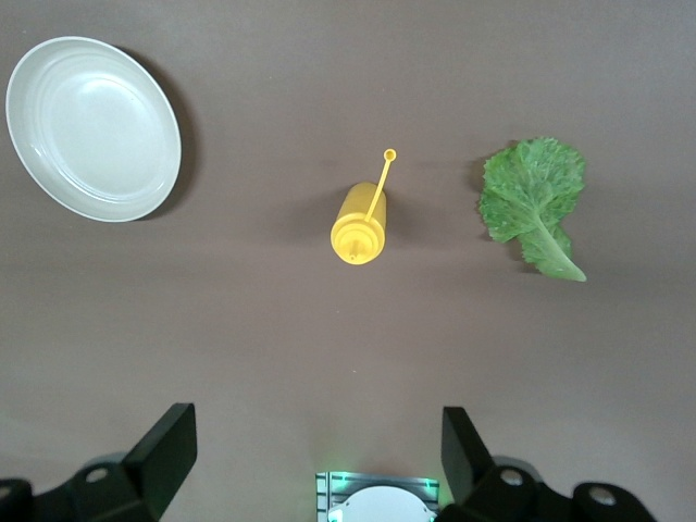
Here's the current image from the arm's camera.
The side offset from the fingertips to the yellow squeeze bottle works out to 2.0 cm to the right.
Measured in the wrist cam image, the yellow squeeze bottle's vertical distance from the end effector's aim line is 7.0 cm up.
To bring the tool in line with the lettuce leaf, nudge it right.
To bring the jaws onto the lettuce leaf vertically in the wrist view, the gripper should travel 9.2 cm up.
